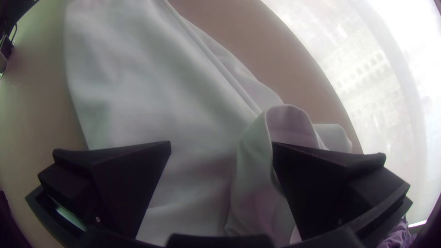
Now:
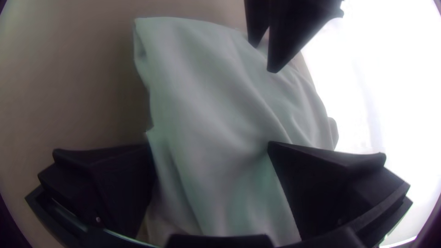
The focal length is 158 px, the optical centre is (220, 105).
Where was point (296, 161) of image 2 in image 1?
on the gripper
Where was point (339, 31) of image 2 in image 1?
out of view
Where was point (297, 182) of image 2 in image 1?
on the gripper
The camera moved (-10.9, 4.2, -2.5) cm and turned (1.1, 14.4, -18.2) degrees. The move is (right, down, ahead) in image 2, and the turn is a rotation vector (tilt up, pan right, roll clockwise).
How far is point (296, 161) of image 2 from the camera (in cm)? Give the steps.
In image 1: it moves with the camera, so can't triangulate
Estimated depth ≈ 6.8 cm
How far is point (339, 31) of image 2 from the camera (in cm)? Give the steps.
In image 1: out of view, so can't triangulate
Estimated depth ≈ 40.9 cm
